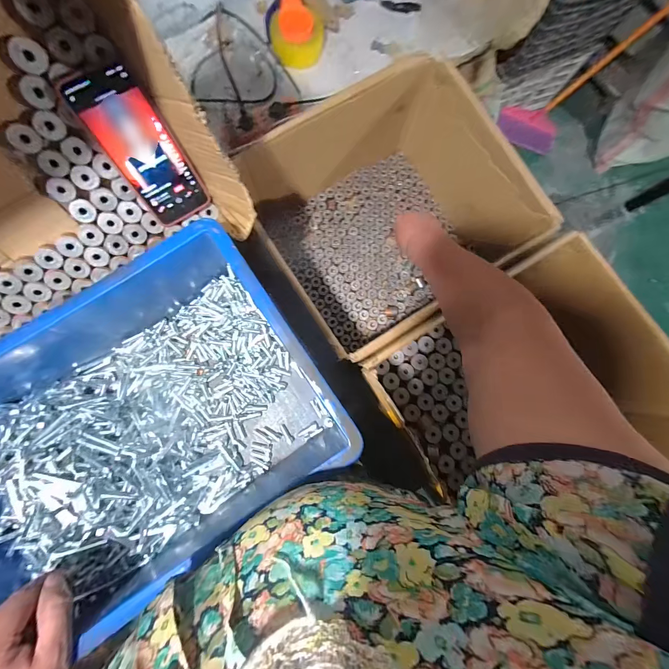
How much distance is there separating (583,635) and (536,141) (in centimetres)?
193.0

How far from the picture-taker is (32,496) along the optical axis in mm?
343

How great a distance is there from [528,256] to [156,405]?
23.20 inches

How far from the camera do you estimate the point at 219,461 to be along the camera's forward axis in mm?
421

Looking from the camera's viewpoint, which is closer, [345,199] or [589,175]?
[345,199]

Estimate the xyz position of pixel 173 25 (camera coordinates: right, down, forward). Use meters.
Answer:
(-0.410, -0.788, 0.769)

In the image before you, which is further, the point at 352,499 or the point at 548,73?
the point at 548,73

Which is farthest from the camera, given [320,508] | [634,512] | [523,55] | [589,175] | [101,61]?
[589,175]

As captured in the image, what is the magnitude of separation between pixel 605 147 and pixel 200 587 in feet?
7.064

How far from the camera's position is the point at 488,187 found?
0.706 metres

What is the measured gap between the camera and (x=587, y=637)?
11.6 centimetres

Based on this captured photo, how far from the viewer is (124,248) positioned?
0.424m

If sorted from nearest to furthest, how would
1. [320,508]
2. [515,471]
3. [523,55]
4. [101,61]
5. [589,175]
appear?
[515,471]
[320,508]
[101,61]
[523,55]
[589,175]

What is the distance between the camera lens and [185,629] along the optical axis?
19.4 cm

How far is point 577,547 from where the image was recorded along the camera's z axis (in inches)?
5.26

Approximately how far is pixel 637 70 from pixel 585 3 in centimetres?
54.6

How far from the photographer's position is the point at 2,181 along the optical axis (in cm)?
45.5

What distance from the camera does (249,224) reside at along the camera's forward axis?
1.232 ft

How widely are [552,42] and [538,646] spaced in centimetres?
170.4

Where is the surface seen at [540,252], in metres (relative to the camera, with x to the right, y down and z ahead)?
(0.323, -0.128, 0.477)

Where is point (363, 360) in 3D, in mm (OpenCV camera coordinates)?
(41, 38, 438)

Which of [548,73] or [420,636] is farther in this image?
[548,73]

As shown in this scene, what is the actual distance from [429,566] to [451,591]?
0.047 feet
